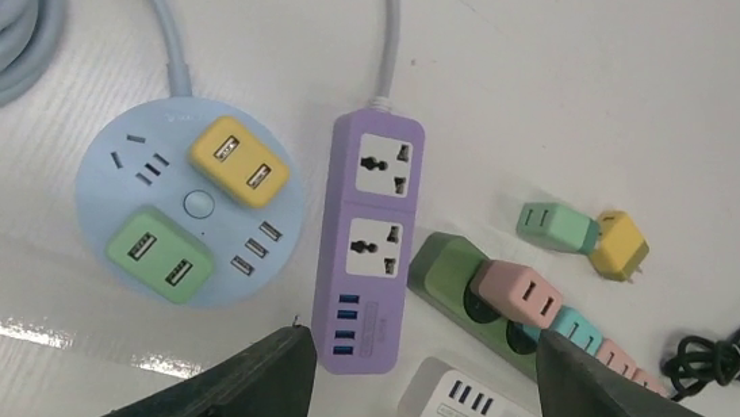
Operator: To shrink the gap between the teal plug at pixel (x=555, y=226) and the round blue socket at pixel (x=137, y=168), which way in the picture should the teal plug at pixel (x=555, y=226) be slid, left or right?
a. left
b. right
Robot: a
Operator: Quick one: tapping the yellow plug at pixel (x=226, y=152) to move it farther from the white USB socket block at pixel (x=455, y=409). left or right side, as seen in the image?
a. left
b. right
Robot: b
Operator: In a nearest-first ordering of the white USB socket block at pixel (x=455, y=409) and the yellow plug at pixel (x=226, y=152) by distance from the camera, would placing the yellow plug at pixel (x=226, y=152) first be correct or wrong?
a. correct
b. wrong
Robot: a
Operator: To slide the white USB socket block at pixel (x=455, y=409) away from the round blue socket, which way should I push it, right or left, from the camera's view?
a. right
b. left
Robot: a
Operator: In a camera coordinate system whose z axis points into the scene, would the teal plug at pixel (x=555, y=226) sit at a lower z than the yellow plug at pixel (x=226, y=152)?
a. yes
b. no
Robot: b
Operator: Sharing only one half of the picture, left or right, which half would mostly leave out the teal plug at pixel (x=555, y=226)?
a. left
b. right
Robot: a
